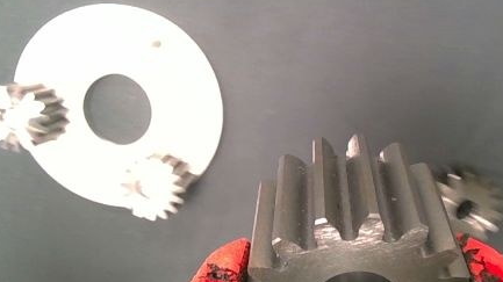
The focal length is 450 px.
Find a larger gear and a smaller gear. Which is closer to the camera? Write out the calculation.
Larger gear: pixel (358, 265), depth ≈ 7.9 cm
Smaller gear: pixel (157, 182), depth ≈ 29.1 cm
Comparison: 7.9 < 29.1
Closer: larger gear
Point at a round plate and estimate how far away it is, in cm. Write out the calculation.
Location: (92, 43)
Edges: (79, 8), (141, 158)
Size in pixels = √((141 − 79)² + (158 − 8)²) = 162 px
Physical size ≈ 10.4 cm
Distance = focal length × physical size / size in pixels = 450 × 10.4 / 162 = 28.9 cm
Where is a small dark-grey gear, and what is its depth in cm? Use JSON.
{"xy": [24, 114], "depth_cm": 27.2}
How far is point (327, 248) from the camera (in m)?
0.077
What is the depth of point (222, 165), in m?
0.310
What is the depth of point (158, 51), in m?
0.289
